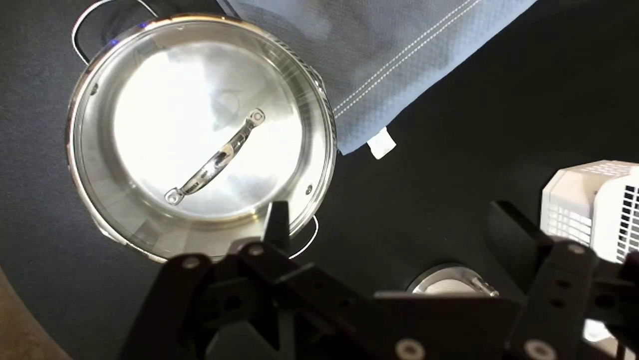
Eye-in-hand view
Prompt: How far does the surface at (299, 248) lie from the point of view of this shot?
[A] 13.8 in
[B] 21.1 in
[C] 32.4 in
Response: B

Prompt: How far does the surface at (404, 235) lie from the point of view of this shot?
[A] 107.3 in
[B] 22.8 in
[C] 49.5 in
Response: B

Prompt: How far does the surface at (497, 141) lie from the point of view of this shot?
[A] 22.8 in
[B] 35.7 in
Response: A

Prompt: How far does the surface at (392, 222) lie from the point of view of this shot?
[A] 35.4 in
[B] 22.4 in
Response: B

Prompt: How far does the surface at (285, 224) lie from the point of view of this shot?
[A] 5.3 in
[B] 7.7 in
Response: A

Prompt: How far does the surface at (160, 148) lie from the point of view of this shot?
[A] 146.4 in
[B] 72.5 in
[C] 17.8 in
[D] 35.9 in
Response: C

